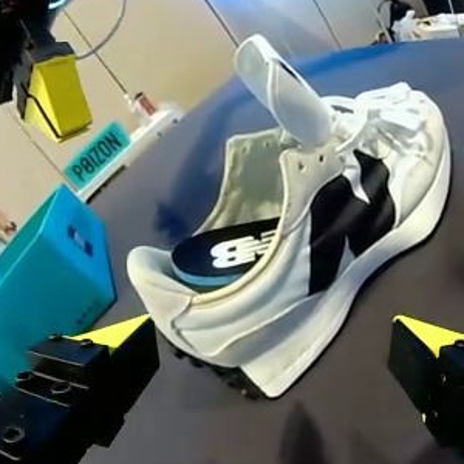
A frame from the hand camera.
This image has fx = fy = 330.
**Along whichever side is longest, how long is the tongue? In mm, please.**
about 76mm

